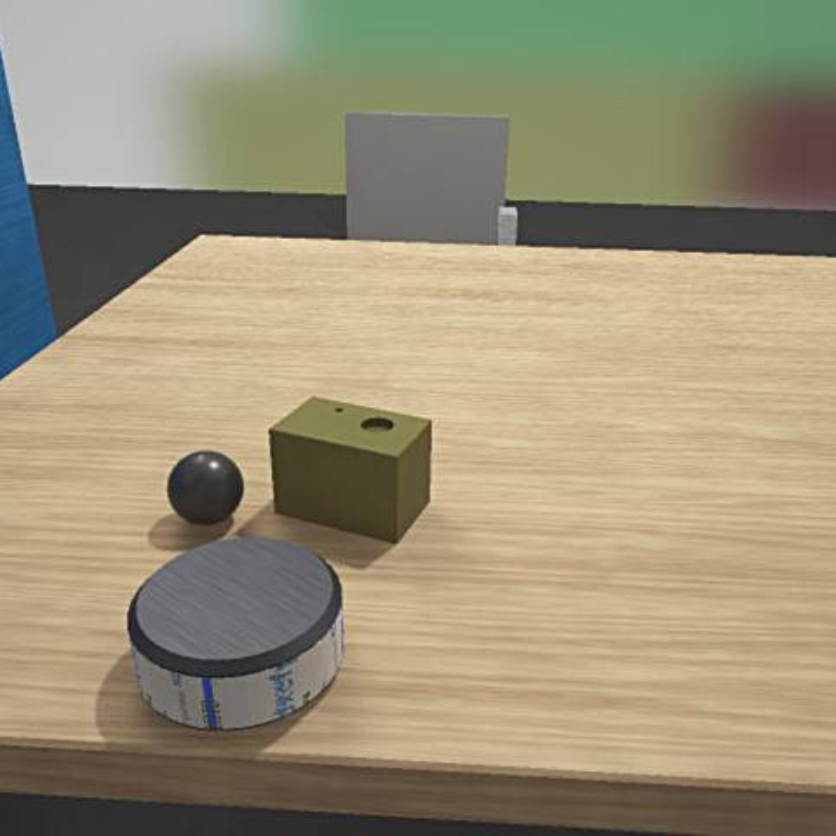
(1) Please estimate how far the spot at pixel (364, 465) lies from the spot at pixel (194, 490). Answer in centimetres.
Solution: 8.8
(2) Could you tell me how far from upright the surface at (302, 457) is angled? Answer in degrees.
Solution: 0
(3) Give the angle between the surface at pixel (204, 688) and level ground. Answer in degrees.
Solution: 90
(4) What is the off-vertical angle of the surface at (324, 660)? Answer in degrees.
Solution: 0
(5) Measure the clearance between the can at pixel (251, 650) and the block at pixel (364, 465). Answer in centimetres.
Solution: 5.9
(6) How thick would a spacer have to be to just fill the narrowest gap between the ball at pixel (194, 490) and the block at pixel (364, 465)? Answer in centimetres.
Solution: 1.5
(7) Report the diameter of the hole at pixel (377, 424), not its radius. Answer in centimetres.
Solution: 1.8
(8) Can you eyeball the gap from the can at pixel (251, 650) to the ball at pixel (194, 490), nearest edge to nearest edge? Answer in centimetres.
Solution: 5.0
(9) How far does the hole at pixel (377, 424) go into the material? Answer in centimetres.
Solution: 0.5
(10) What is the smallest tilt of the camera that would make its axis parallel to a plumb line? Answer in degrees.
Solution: 64
